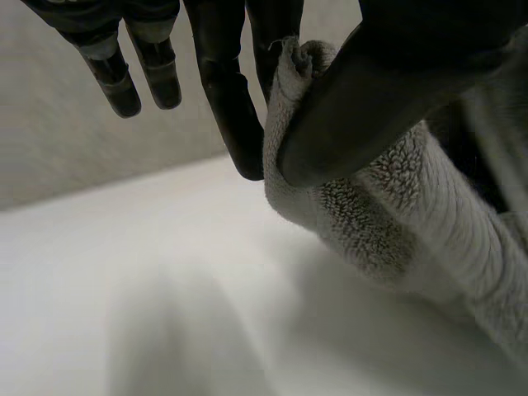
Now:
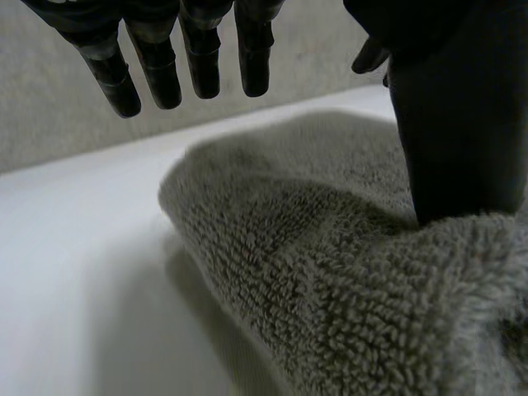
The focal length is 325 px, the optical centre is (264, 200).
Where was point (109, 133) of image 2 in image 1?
[189, 152]
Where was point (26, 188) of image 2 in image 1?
[130, 202]
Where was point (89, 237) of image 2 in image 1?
[192, 256]
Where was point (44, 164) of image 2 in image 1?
[138, 178]
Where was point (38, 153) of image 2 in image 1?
[133, 168]
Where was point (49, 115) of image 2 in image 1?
[144, 137]
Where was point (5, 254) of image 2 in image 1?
[132, 265]
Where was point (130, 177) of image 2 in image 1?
[212, 199]
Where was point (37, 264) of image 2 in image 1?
[159, 276]
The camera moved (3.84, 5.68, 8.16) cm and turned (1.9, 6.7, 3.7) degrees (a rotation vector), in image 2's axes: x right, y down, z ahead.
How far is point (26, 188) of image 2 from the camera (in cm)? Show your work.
Same point in image 1: (130, 202)
Lens distortion: small
Without the rotation = (130, 202) rotated by (-1.9, -6.7, -3.7) degrees = (84, 224)
Parallax in x = 84 - 26 = 58 px
Pixels from centre = 84 - 264 = -180 px
Depth = (focal length * move right - pixels from centre * move ahead) / parallax = (325 * 3.84 - (-180) * 8.16) / 58 = (1248 - (-1468.8)) / 58 = 2716.8 / 58 = 46.8 cm
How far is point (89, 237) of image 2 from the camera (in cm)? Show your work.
Same point in image 1: (192, 256)
Lens distortion: small
Without the rotation = (192, 256) rotated by (-1.9, -6.7, -3.7) degrees = (155, 275)
Parallax in x = 155 - 89 = 66 px
Pixels from centre = 155 - 264 = -109 px
Depth = (focal length * move right - pixels from centre * move ahead) / parallax = (325 * 3.84 - (-109) * 8.16) / 66 = (1248 - (-889.44)) / 66 = 2137.44 / 66 = 32.4 cm
